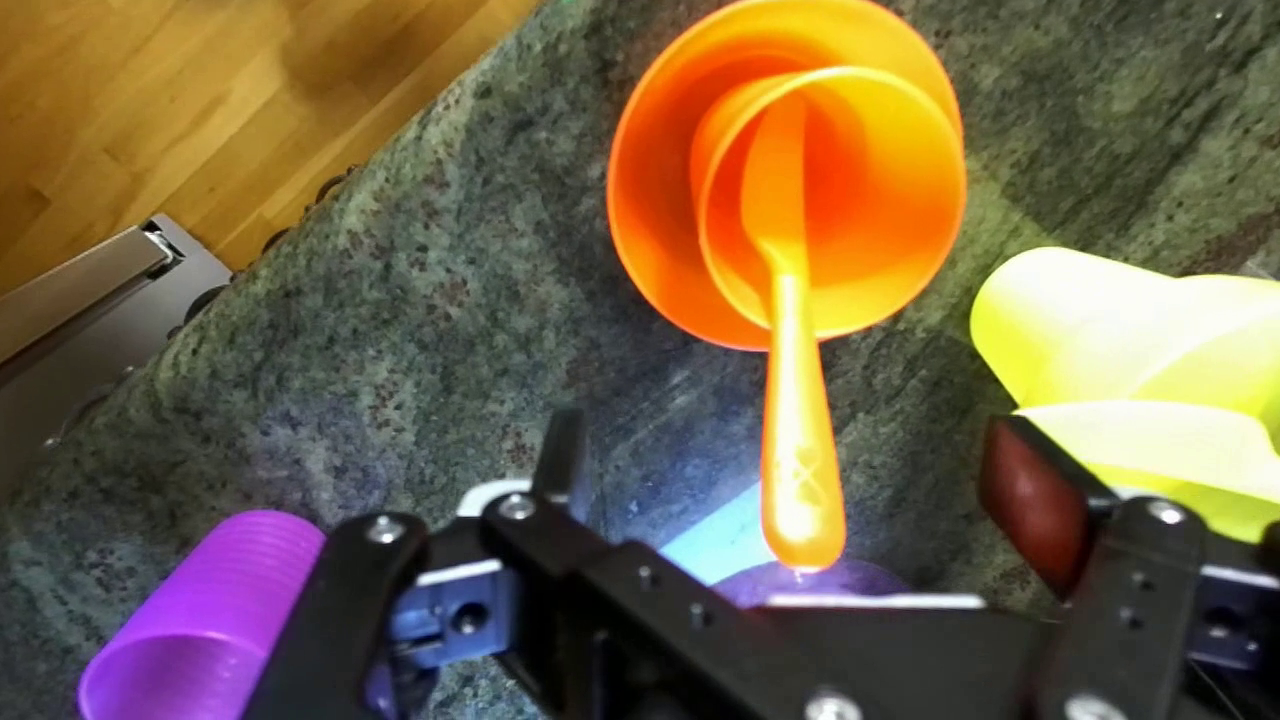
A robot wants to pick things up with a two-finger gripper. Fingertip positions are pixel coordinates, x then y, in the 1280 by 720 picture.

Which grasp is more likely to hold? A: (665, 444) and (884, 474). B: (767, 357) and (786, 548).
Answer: B

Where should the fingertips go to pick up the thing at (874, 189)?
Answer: [[668, 214], [937, 87]]

